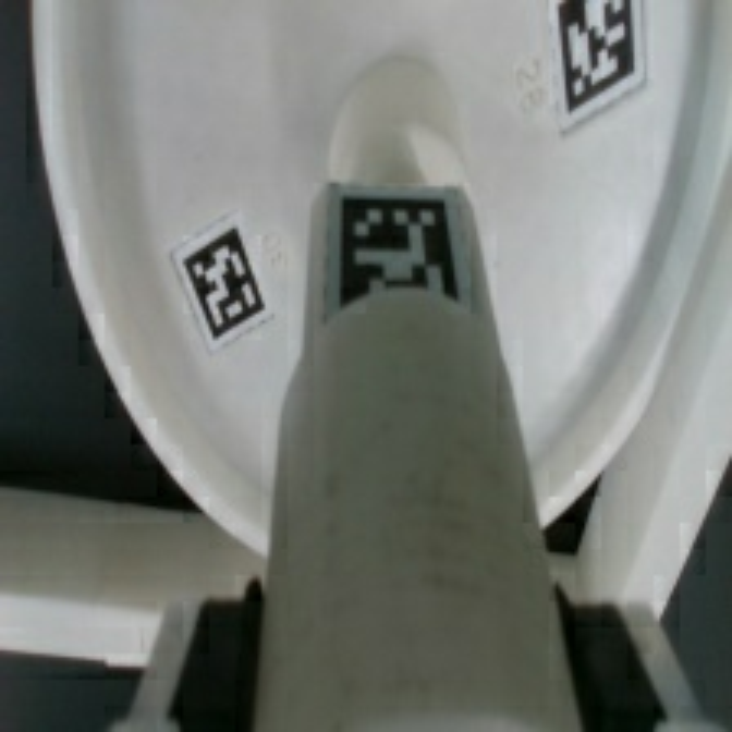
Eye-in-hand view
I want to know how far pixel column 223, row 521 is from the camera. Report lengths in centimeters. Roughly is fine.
~20 cm
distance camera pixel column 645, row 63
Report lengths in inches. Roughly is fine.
~6 in
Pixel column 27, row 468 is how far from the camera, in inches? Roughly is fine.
~8 in
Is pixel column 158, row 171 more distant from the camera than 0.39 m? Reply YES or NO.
NO
